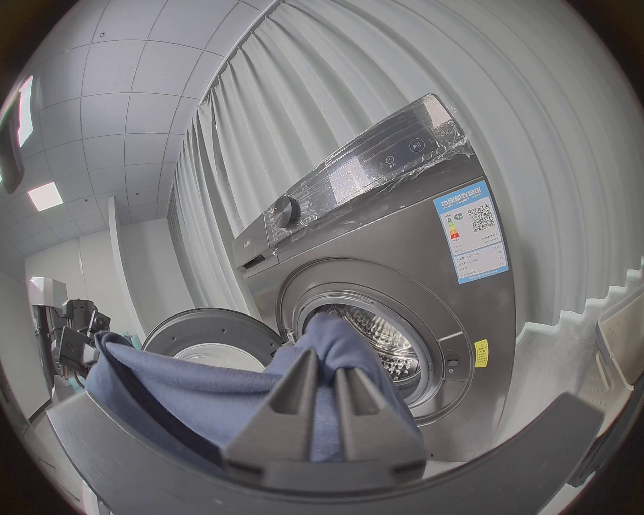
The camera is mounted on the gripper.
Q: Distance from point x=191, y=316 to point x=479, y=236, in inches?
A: 22.0 inches.
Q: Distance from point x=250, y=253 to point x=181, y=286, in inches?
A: 155.4 inches.
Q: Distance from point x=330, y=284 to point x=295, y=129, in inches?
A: 39.3 inches.
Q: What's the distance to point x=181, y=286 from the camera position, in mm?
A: 3077 millimetres.
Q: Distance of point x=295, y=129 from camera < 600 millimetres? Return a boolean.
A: False
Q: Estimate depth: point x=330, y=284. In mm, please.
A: 328 millimetres.
